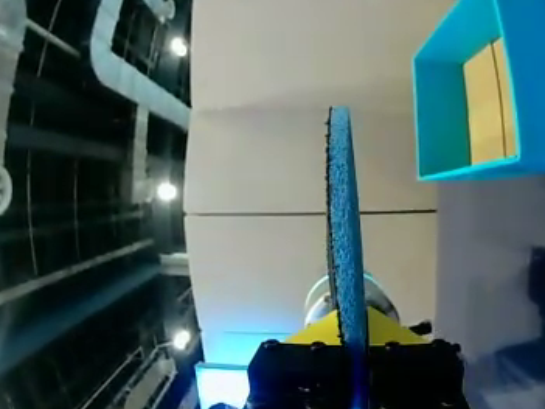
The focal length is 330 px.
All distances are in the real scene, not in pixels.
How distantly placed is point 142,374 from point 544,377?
5843 millimetres

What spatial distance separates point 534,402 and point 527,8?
67.3 cm

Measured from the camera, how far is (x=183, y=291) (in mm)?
5978

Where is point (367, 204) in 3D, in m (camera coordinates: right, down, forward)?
(0.559, 0.001, 1.878)

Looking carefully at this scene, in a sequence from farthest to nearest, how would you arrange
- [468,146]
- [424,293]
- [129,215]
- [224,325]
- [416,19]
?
[129,215] → [224,325] → [424,293] → [416,19] → [468,146]

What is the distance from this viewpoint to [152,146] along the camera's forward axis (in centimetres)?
547.4

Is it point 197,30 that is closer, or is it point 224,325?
point 197,30

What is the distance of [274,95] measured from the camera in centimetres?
191.8

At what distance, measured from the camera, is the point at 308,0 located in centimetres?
169.8

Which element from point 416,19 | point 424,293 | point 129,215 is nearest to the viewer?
point 416,19

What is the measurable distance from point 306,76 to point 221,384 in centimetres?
191.4

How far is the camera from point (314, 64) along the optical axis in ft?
5.991

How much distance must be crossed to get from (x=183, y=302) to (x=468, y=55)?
245.46 inches

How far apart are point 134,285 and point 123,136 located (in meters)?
2.398

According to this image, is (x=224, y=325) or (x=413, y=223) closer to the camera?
(x=413, y=223)

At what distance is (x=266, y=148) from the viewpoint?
1.937 meters

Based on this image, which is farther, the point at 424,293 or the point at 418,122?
the point at 424,293

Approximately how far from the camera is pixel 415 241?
1.869 meters

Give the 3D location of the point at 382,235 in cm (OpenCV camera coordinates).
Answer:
(65.8, 19.2, 188.4)

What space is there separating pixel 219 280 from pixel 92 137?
3.479 meters

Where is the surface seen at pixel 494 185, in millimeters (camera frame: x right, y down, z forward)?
(452, -36, 559)

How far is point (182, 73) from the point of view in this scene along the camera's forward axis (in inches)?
205.29

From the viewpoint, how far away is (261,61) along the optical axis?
72.96 inches
